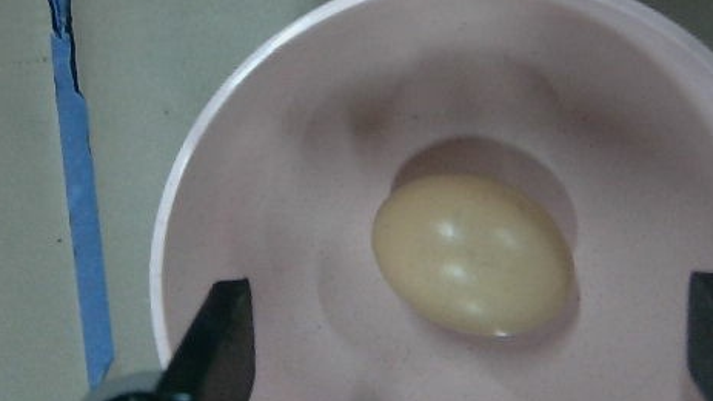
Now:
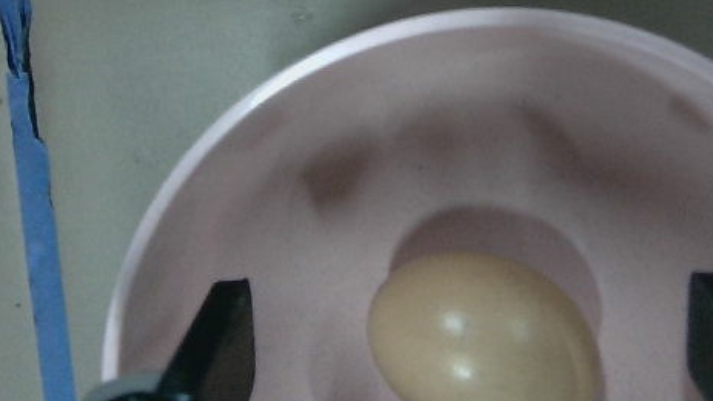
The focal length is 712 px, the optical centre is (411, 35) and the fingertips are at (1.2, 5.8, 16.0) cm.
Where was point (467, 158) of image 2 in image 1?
[461, 97]
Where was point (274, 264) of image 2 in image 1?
[290, 193]
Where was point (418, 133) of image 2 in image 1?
[417, 77]
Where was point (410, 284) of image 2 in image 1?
[410, 197]
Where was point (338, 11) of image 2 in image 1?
out of view
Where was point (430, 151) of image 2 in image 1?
[428, 92]
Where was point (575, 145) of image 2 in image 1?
[555, 89]
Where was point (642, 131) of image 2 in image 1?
[610, 78]
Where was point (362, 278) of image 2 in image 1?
[368, 197]
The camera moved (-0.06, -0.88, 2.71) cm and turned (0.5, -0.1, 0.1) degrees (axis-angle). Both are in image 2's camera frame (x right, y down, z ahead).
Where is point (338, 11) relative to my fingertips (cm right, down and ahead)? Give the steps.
Match in image 1: out of view, so can't triangulate
Depth by eye ≈ 19.6 cm
Right of the camera = (x − centre x) × depth ÷ focal length = (338 − 411) × 19.6 ÷ 712 = -2.0 cm
Down from the camera = (y − centre y) × depth ÷ focal length = (11 − 35) × 19.6 ÷ 712 = -0.7 cm
From the fingertips = (right, down, depth) − fingertips = (-2.0, -0.7, 19.6) − (1.2, 5.8, 16.0) = (-3.2, -6.5, 3.6) cm
Between the fingers? no
